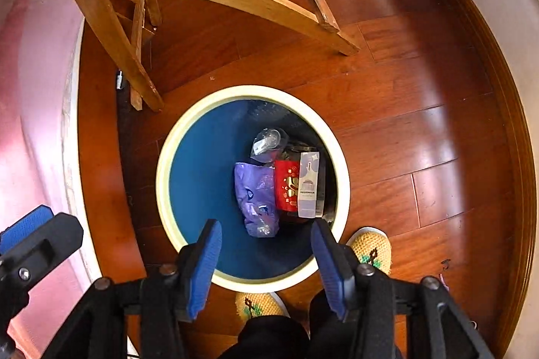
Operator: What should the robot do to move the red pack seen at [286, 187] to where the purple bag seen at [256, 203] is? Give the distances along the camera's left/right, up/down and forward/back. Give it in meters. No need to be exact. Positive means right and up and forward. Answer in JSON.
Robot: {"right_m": -0.05, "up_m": -0.03, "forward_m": -0.01}
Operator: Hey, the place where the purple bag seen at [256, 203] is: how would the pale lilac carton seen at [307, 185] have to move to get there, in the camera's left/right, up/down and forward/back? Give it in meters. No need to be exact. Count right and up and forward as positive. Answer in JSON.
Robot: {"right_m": -0.09, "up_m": -0.03, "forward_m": 0.01}
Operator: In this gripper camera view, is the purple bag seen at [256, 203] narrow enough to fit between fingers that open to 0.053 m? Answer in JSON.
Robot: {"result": false}
